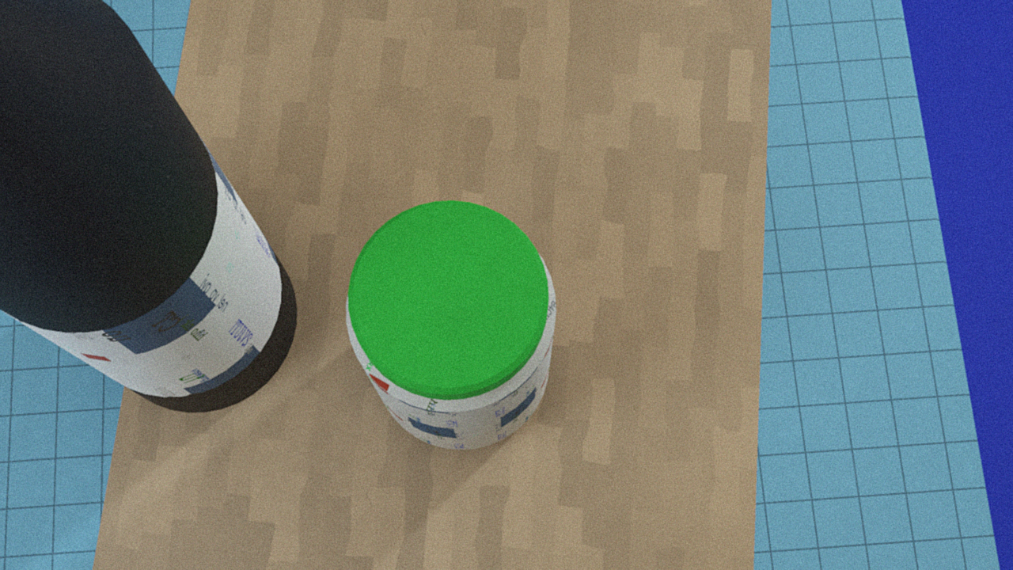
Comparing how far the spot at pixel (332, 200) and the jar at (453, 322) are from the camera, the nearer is the jar at (453, 322).
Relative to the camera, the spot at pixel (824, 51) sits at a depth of 59.5cm.
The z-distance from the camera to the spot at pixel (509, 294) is 43.5cm.
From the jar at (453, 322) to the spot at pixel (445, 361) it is 1.4cm.
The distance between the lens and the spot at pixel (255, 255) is 47.1cm.
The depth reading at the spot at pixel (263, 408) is 55.0cm.
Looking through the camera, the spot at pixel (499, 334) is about 43.1cm away.
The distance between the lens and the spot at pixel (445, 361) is 42.9cm.
